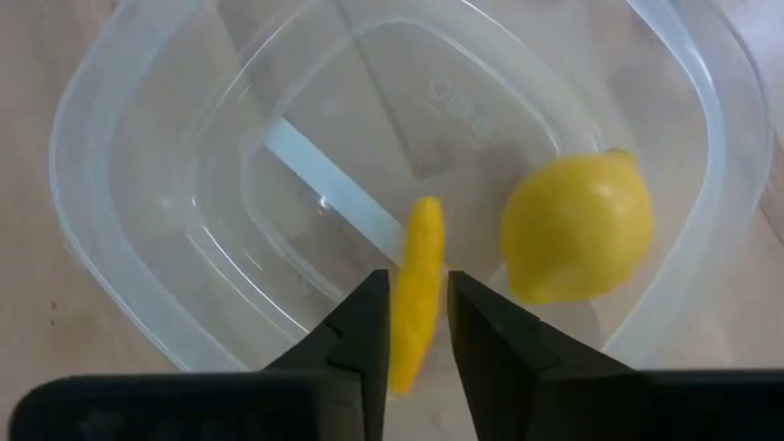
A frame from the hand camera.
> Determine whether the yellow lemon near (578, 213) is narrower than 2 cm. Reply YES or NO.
NO
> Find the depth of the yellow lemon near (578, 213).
~11.3 cm
